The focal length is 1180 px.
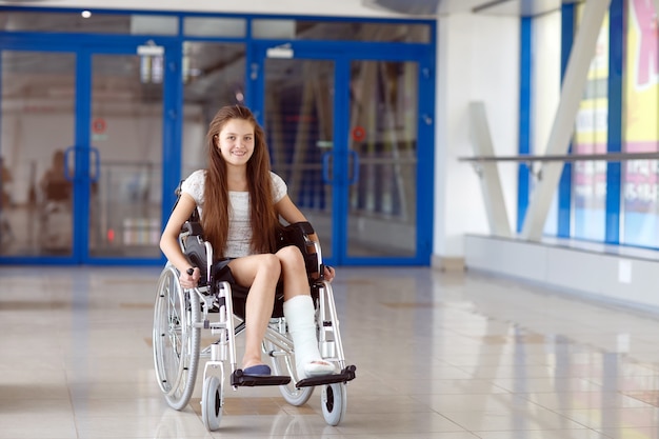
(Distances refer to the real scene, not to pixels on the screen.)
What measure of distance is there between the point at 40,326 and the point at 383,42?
17.9ft

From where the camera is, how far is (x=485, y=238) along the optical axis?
10305mm

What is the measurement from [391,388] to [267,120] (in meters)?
6.51

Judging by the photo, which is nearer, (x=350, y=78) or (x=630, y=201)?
(x=630, y=201)

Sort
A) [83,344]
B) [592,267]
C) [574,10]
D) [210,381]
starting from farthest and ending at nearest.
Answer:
[574,10]
[592,267]
[83,344]
[210,381]

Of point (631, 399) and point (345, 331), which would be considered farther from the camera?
point (345, 331)

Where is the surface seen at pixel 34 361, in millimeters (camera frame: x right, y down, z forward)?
(-1312, 631, 5238)

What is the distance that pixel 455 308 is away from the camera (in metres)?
7.68

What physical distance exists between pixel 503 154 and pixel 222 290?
294 inches

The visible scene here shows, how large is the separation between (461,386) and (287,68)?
6537mm

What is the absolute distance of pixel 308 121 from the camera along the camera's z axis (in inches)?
433

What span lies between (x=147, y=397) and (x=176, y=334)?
1.06ft

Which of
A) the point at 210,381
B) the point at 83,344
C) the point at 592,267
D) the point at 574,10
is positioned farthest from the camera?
the point at 574,10

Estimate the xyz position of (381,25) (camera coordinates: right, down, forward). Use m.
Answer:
(0.48, -1.79, 10.92)

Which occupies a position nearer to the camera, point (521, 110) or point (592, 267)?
point (592, 267)

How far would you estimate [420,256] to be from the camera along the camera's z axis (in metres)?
11.1

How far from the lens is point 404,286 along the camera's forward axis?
361 inches

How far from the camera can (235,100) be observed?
35.8ft

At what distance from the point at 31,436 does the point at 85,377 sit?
1.13 m

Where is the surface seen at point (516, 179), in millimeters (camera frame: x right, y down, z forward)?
(1751, -375, 11047)

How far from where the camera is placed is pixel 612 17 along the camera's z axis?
31.5 feet

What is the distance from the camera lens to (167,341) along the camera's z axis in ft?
14.5

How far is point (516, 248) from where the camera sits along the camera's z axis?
31.8 feet
